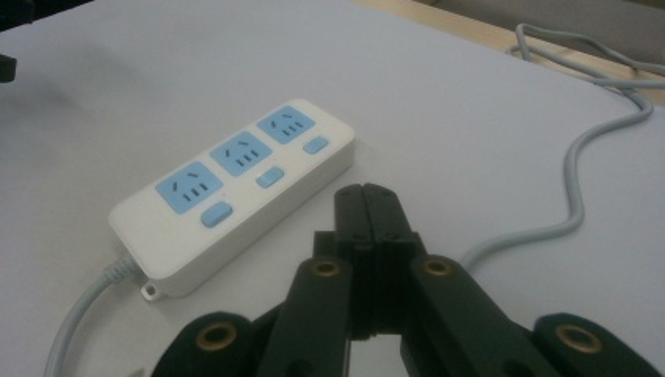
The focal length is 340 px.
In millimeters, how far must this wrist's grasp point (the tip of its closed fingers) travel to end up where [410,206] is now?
142

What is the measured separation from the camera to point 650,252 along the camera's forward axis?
22.0 centimetres

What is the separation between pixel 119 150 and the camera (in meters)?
0.289

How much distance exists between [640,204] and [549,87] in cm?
14.3

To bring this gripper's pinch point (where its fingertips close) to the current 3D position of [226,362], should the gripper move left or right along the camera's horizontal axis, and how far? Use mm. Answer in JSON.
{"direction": "left", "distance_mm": 25}

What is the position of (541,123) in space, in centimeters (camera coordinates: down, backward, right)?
(-5.7, -29.9, 18.5)

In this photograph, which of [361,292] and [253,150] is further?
[253,150]

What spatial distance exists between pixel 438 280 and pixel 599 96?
0.360 meters

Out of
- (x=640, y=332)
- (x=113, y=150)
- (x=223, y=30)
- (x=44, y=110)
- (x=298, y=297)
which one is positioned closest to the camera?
(x=298, y=297)

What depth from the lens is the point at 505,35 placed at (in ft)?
1.410

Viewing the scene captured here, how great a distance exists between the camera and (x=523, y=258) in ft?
0.714

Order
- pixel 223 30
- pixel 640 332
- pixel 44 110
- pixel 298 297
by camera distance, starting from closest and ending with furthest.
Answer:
pixel 298 297, pixel 640 332, pixel 44 110, pixel 223 30

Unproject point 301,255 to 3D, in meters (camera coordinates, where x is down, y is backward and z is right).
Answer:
(0.044, -0.223, -0.020)

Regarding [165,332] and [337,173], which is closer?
[165,332]

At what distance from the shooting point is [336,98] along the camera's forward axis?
1.074 ft

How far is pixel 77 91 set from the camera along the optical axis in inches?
13.47

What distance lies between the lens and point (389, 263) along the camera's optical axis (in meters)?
0.081

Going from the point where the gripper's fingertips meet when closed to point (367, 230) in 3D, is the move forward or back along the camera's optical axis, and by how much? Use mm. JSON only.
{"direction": "back", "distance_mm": 25}

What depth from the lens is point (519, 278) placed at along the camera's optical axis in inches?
8.24

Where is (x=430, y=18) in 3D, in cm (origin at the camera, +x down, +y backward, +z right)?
(-23.0, -45.9, 13.3)

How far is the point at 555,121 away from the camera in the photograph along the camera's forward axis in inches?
11.82

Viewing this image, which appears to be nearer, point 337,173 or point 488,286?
point 488,286

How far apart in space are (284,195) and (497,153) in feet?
0.584

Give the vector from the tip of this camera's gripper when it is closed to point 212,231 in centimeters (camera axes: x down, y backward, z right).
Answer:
(1.9, -8.9, -8.0)

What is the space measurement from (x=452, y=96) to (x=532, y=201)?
128 millimetres

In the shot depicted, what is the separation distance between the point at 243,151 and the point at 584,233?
0.788ft

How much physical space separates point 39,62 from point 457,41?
0.469m
